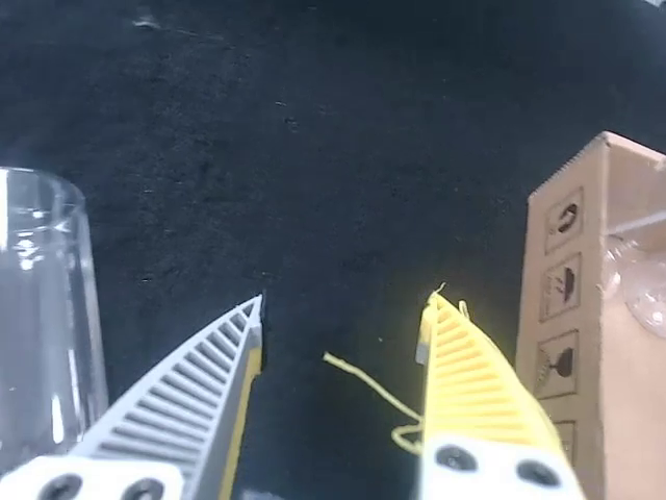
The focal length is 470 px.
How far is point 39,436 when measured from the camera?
14.7cm

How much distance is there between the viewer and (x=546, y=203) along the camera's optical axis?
22.2cm

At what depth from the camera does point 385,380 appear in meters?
0.19

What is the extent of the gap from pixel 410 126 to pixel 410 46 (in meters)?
0.06

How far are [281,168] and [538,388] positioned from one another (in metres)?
0.14

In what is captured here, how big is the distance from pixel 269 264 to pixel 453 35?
0.19 m

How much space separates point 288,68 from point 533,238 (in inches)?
5.78

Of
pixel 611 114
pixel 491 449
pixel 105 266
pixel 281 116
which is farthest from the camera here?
pixel 611 114

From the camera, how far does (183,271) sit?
188 mm

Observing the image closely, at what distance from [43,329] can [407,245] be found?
0.15 metres

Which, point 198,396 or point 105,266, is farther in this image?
point 105,266

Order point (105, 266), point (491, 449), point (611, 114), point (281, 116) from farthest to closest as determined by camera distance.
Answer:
point (611, 114) → point (281, 116) → point (105, 266) → point (491, 449)

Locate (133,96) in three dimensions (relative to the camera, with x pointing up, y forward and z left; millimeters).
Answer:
(68, 218, 85)

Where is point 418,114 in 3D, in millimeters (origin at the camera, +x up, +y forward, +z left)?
(69, 249, -52)

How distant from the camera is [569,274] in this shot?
181 millimetres

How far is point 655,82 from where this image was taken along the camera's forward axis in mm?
301

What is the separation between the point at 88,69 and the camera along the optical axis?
21.9 cm

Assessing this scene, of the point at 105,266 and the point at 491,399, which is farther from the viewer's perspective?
the point at 105,266

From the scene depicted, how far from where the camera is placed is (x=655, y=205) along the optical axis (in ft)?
0.66

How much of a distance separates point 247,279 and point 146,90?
0.10m

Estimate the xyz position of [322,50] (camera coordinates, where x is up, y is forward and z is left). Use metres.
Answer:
(0.104, 0.255, -0.001)

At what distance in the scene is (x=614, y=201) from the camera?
0.681 feet

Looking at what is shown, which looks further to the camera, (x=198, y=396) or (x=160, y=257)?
(x=160, y=257)
